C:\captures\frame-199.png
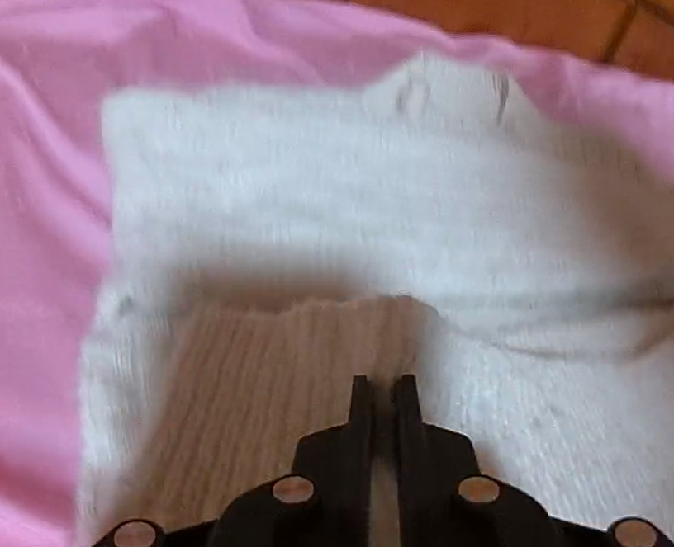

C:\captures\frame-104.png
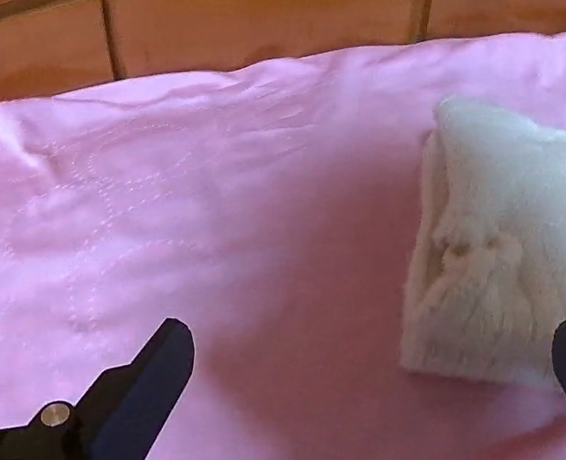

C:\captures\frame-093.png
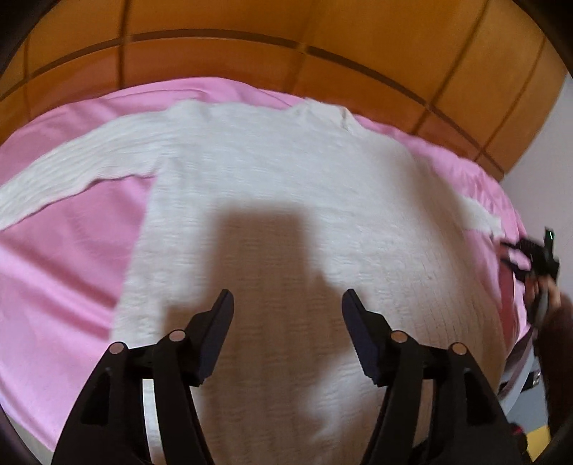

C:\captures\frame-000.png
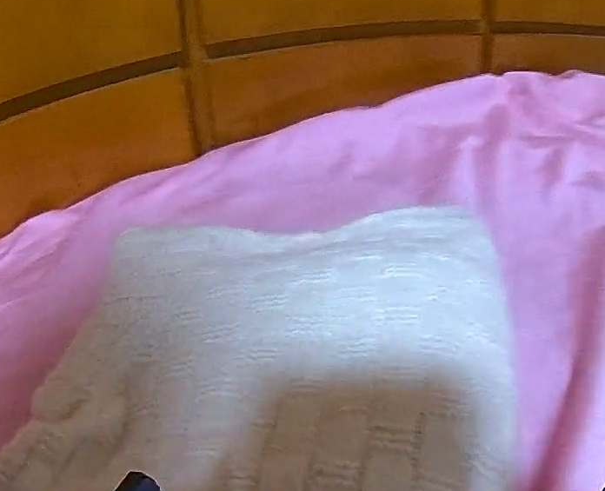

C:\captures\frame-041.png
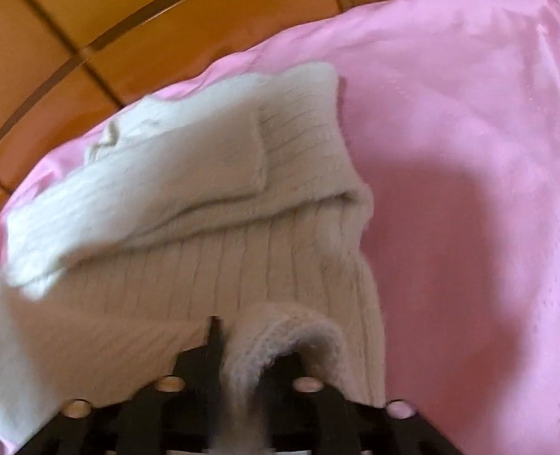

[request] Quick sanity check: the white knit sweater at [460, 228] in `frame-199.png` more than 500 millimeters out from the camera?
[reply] no
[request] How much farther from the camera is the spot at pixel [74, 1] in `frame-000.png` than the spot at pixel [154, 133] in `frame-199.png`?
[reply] 202 millimeters
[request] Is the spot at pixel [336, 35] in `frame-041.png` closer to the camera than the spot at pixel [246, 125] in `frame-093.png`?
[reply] no
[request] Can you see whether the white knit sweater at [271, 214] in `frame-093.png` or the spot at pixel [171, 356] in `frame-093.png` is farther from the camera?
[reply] the white knit sweater at [271, 214] in `frame-093.png`
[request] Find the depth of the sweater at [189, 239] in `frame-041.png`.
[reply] ~212 millimeters
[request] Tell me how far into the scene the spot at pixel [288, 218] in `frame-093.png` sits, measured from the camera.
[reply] ~206 millimeters
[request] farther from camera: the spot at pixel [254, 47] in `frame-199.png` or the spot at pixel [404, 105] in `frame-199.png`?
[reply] the spot at pixel [254, 47] in `frame-199.png`
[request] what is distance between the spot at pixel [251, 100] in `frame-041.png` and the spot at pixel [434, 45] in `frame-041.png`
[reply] ~223 millimeters
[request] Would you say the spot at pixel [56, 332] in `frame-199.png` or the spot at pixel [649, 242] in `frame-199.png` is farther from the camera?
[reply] the spot at pixel [649, 242] in `frame-199.png`
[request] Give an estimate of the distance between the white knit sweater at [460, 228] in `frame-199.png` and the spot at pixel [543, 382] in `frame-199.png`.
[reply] ~93 millimeters
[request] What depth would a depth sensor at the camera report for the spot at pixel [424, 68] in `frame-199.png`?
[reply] ~353 millimeters
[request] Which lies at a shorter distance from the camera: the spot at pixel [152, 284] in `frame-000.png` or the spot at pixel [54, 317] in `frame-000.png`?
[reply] the spot at pixel [152, 284] in `frame-000.png`
